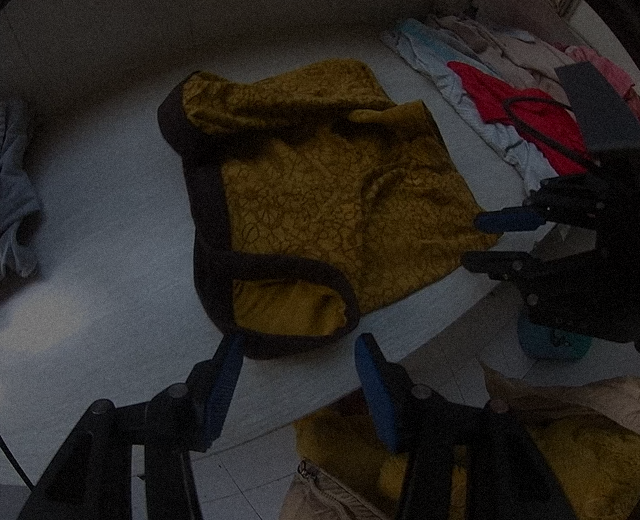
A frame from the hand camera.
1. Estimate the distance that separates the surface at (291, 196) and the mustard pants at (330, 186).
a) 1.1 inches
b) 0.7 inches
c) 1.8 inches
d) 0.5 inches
a) 1.1 inches
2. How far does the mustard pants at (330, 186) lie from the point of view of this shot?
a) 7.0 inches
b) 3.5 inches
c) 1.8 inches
a) 7.0 inches
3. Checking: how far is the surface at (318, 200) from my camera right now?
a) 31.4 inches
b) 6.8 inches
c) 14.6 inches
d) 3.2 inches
b) 6.8 inches
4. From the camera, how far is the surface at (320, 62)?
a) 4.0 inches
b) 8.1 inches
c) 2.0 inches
b) 8.1 inches
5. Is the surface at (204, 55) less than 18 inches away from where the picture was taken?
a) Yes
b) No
a) Yes
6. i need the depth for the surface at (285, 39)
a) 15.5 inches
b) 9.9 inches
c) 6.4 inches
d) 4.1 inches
b) 9.9 inches
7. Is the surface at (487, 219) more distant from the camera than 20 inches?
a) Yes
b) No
b) No
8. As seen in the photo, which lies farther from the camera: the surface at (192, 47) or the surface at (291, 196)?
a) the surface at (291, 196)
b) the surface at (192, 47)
b) the surface at (192, 47)
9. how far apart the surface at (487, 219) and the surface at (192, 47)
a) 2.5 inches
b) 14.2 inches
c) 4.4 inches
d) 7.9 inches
b) 14.2 inches
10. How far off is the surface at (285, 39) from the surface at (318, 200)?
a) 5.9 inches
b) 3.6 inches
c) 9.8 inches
c) 9.8 inches
